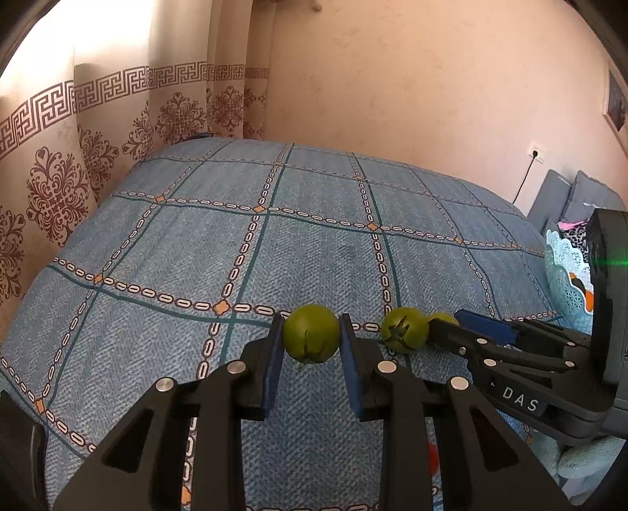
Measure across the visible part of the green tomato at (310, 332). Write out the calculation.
True size: about 2.8 cm
Opposite edges: (308, 303), (314, 363)
Size in pixels = sqrt((314 - 308)^2 + (363 - 303)^2) = 60 px
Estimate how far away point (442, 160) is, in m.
1.017
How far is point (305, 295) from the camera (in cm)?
18.1
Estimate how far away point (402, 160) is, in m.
1.052
